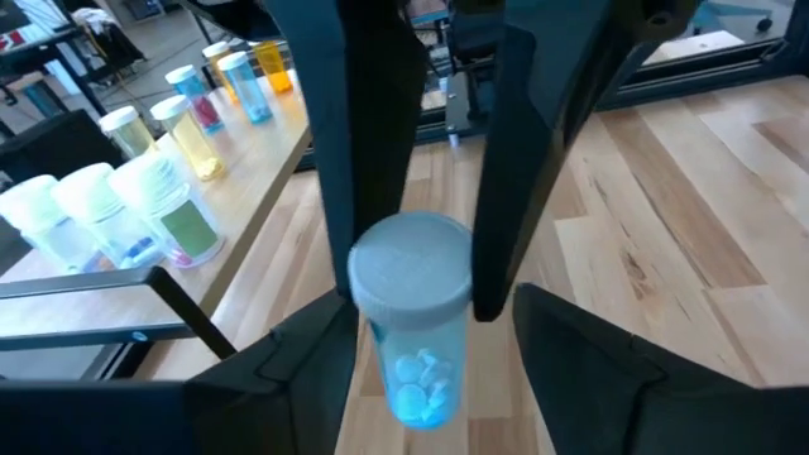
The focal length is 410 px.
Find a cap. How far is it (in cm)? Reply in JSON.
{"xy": [411, 253], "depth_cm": 8.7}
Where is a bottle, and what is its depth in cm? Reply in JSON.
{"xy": [234, 65], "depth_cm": 36.5}
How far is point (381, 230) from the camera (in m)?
0.091
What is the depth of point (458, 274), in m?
0.084
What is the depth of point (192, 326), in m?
0.200
